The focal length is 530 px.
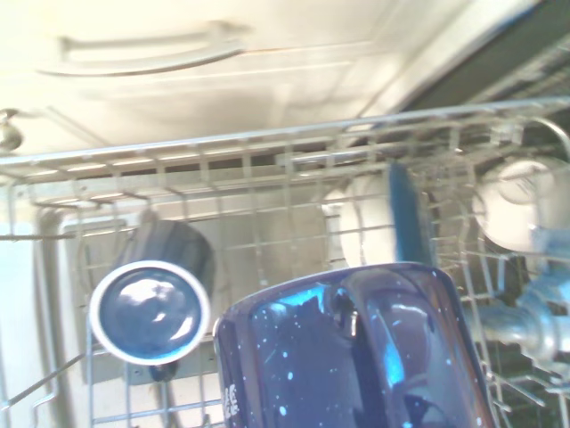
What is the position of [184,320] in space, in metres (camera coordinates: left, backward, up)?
(0.082, -0.405, -0.078)

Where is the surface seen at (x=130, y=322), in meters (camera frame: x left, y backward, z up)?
(0.121, -0.401, -0.079)

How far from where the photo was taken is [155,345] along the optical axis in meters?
0.405

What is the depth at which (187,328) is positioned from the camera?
405 millimetres

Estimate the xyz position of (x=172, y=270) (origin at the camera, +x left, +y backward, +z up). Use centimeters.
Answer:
(8.8, -38.9, -3.9)

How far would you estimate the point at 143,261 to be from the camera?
0.384m

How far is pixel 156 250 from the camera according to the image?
1.331ft

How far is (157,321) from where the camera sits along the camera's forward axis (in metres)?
0.404

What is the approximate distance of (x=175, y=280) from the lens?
39.8 centimetres

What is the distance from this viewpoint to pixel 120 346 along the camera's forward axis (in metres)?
0.396

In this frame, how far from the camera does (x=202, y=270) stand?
0.431 metres

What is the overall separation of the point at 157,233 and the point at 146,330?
0.268 ft

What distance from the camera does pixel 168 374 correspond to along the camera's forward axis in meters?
0.434
